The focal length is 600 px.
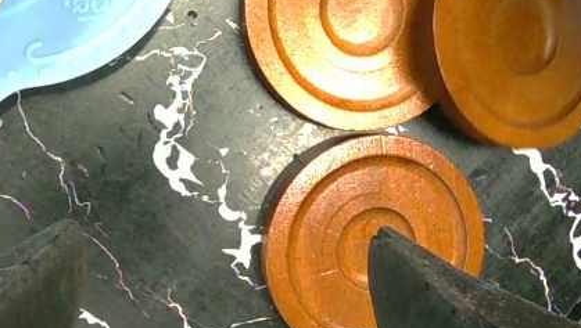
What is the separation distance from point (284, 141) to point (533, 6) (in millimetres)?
135

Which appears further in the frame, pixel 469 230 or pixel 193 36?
pixel 469 230

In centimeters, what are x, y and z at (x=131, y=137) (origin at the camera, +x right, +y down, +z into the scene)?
(-7.1, -1.2, 26.0)

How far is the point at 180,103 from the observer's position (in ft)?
0.87

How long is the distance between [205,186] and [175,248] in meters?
0.03

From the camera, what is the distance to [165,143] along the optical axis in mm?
264

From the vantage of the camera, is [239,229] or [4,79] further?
[239,229]

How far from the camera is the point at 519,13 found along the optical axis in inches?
11.54

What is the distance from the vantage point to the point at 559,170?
323 mm

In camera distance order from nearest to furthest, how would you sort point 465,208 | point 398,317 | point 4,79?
1. point 398,317
2. point 4,79
3. point 465,208

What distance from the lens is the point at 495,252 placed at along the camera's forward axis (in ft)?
1.04

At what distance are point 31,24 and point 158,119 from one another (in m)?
0.07

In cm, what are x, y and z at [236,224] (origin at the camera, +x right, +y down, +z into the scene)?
(-2.6, 2.8, 27.8)

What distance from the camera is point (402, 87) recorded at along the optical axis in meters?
0.29

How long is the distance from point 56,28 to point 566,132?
9.48 inches

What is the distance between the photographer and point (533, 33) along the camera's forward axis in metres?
0.30

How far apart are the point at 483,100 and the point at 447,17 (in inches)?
1.66

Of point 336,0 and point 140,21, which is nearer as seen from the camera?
point 140,21

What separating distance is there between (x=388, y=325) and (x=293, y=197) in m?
0.14

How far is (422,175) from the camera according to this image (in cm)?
29.0

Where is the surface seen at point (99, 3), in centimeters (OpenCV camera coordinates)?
(-7.8, -6.5, 23.7)

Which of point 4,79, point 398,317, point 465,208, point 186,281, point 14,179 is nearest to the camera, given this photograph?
point 398,317

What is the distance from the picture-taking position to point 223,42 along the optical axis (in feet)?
0.88
